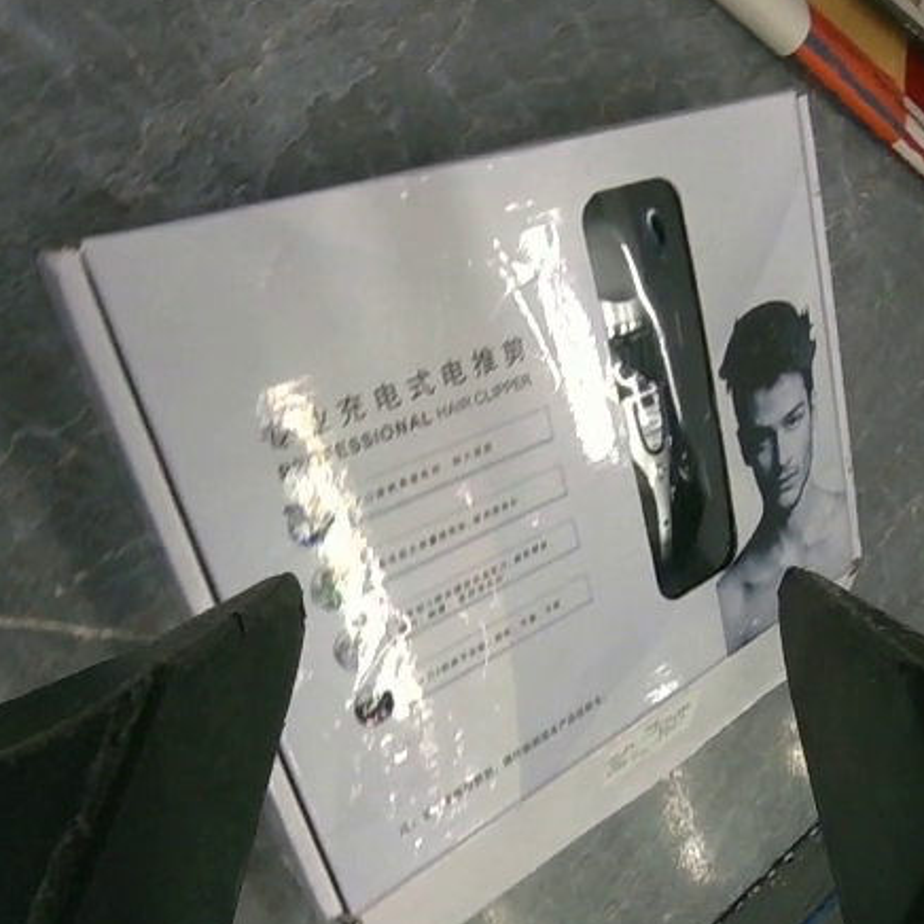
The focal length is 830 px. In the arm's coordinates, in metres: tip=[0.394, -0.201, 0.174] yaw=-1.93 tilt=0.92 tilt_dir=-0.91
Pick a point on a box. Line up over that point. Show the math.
Box: at (516, 399)
Spot straight below the gripper: (335, 510)
Offset right in the picture ≈ 0.061 m
Offset up in the picture ≈ 0.029 m
Picture right, in the arm's axes = (cos(yaw), sin(yaw)) = (cos(-1.93), sin(-1.93)) = (-0.352, -0.936)
Picture up, in the arm's axes = (-sin(yaw), cos(yaw)) = (0.936, -0.352)
Move = offset right × picture right + offset up × picture up = 0.061 × (-0.352, -0.936) + 0.029 × (0.936, -0.352) = (0.006, -0.067) m
Goal = tip + move = (0.394, -0.201) + (0.006, -0.067) = (0.400, -0.268) m
Distance to move = √(0.006² + (-0.067)²) = 0.067 m
Lined up before moving (within 0.02 m)? 0.067 ≥ 0.02, so no
